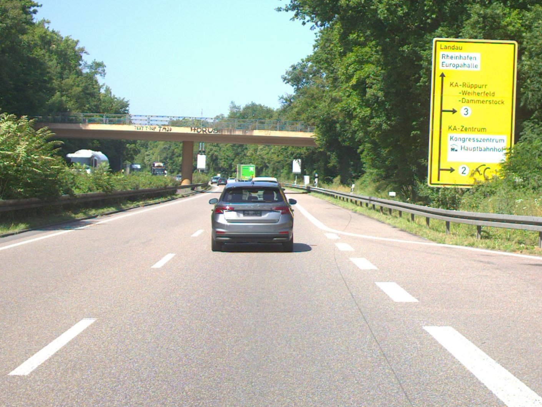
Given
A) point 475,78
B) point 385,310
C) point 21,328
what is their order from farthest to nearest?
1. point 475,78
2. point 385,310
3. point 21,328

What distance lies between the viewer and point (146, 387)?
9.61m

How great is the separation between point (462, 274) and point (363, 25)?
37089mm

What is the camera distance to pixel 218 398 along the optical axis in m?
9.13

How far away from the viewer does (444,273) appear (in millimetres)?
21235

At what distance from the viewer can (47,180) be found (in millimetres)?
37758

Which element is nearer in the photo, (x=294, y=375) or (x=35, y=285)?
(x=294, y=375)

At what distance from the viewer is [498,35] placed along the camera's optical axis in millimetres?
48691

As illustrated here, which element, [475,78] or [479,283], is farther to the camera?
[475,78]

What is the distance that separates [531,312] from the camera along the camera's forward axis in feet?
50.2

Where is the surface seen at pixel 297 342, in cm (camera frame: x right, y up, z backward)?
(25, -128, -1228)

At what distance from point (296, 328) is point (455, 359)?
2548 mm

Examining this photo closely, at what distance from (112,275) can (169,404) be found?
11.7 metres

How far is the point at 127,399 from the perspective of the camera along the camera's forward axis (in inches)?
359

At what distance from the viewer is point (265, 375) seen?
1018 centimetres

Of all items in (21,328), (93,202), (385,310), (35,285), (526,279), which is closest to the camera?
(21,328)

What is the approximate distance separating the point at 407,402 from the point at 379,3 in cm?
4501

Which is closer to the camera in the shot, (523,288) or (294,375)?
(294,375)

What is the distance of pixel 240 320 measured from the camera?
14.1 metres

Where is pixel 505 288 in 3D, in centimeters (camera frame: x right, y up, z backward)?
(328, -118, -1848)

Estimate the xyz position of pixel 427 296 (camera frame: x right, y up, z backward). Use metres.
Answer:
(2.04, -1.21, -17.16)

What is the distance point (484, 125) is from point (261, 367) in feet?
123

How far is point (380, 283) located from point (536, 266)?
462 cm
